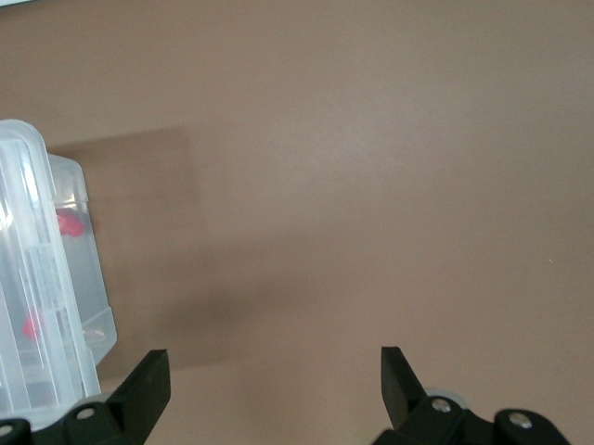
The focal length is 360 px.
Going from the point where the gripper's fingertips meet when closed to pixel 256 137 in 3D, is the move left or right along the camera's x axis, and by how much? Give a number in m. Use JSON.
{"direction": "left", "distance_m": 0.052}

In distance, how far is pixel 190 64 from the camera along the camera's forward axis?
51.7 centimetres

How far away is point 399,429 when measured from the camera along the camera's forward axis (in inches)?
3.87

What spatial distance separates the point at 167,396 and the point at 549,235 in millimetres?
581

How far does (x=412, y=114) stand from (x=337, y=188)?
151 millimetres

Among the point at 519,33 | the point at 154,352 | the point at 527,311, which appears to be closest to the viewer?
the point at 154,352

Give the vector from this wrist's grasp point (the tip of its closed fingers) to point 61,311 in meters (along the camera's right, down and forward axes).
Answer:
(-0.206, 0.021, 0.161)

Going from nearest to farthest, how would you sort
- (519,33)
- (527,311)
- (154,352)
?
(154,352), (519,33), (527,311)

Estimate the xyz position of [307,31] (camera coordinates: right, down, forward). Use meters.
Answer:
(0.012, -0.272, 0.505)

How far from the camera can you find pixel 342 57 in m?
0.509

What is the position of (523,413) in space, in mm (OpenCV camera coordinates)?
(65, 55, 103)

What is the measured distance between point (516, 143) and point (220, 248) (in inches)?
18.42

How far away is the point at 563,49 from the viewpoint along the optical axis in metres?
0.498

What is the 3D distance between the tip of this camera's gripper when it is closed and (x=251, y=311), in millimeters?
421

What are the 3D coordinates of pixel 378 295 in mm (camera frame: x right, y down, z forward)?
(122, 111, 557)

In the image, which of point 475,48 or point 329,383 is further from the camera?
point 329,383

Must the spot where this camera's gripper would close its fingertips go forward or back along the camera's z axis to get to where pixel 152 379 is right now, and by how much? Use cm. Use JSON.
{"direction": "back", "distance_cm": 3.0}

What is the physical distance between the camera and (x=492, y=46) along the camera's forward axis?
50.0 centimetres

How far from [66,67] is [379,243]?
1.737 ft

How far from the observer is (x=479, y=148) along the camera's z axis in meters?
0.519

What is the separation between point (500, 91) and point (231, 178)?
1.343ft

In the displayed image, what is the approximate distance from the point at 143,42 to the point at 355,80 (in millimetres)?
310

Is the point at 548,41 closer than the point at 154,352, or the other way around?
the point at 154,352

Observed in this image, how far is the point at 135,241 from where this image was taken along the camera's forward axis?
1.854 ft

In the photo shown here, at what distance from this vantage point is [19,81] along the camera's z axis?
52.1 cm

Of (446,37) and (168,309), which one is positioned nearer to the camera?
(446,37)

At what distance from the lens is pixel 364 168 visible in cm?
53.1
